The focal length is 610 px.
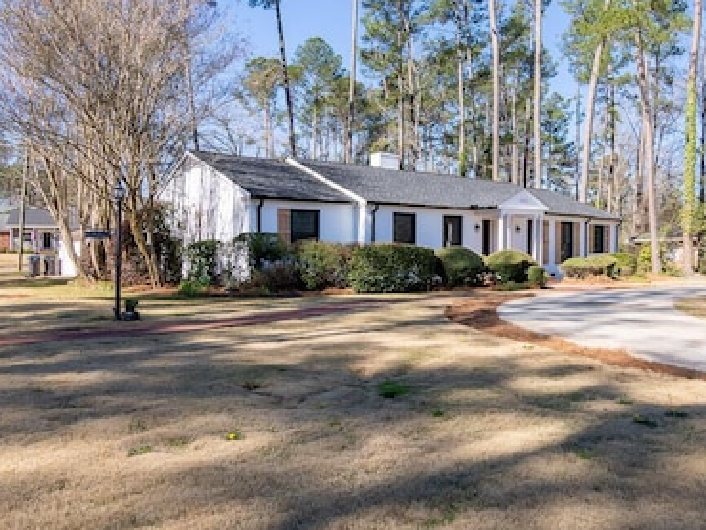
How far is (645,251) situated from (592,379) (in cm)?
2160

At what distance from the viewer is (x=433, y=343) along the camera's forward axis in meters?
8.02

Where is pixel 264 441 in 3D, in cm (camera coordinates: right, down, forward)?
(-57, 116, 426)

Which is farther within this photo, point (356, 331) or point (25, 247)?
point (25, 247)

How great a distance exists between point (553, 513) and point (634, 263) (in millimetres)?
22344

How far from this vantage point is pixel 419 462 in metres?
3.78

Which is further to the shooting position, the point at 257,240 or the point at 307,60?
the point at 307,60

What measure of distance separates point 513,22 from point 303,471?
34.9m

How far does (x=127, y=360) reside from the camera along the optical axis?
7.34m

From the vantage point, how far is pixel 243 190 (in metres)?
17.9

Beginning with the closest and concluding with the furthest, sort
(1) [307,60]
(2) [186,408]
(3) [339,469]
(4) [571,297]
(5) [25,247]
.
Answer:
1. (3) [339,469]
2. (2) [186,408]
3. (4) [571,297]
4. (1) [307,60]
5. (5) [25,247]

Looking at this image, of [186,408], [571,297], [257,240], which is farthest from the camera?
[257,240]

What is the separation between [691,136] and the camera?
68.1 feet

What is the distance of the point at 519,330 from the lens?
8.98 metres

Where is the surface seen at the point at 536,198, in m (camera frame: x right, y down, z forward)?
(7.71, -2.81, 24.58)

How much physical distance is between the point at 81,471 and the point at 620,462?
3175mm

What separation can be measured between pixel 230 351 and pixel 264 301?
22.6 ft

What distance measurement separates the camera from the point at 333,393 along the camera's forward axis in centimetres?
558

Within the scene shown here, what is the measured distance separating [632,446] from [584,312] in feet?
24.3

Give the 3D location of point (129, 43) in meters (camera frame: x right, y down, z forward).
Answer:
(-5.68, -5.72, 15.67)

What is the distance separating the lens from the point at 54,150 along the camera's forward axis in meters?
17.4

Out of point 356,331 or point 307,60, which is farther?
point 307,60

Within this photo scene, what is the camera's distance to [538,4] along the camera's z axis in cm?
2542
